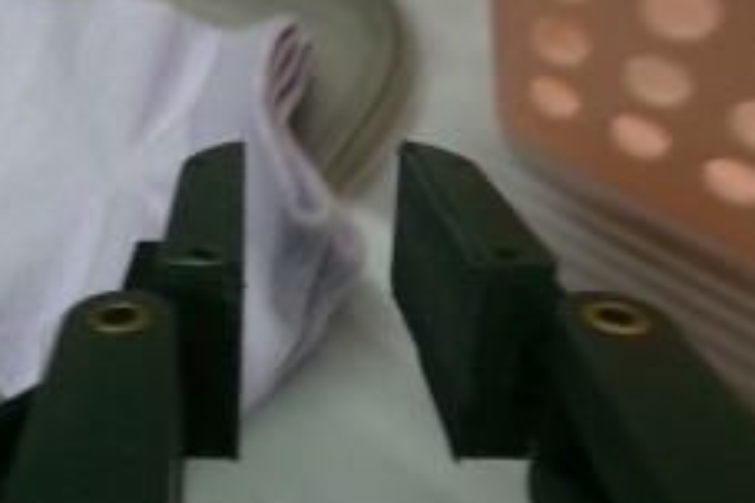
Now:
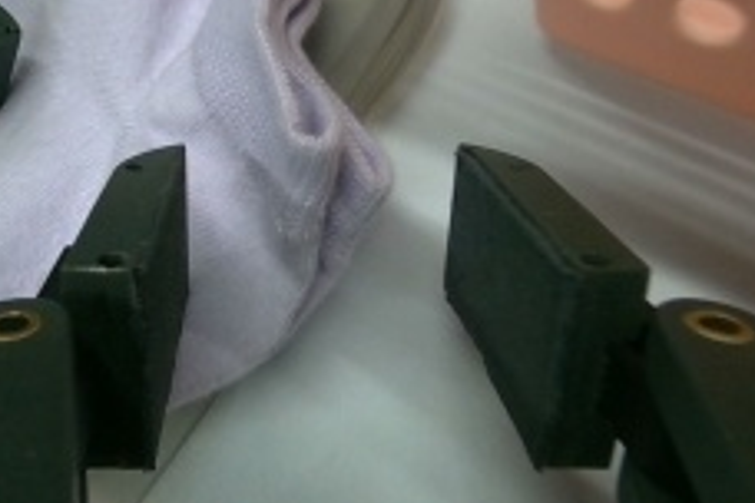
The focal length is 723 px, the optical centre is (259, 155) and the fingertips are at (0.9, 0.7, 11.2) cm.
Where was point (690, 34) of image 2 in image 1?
[627, 107]
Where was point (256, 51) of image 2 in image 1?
[254, 129]
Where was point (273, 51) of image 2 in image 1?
[270, 131]
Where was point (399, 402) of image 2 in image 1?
[363, 437]
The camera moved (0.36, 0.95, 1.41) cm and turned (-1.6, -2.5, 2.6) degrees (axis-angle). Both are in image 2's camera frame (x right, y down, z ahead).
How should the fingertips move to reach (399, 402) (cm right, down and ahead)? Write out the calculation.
Same point in image 1: (363, 437)
Lens distortion: small
Corrected for the turn = (363, 437) rotated by (1.6, 2.5, -2.6) degrees = (406, 410)
Parallax in y = 410 - 402 = 8 px, too small to triangulate
Depth ≈ 10.9 cm
Right of the camera = (x - centre x) * depth / focal length = (399 - 259) * 10.9 / 723 = 2.1 cm
Down from the camera = (y - centre y) * depth / focal length = (402 - 155) * 10.9 / 723 = 3.7 cm
Offset = (right, down, depth) - fingertips = (2.1, 3.7, 10.9) - (0.9, 0.7, 11.2) = (1.2, 3.0, -0.3) cm
Between the fingers? no
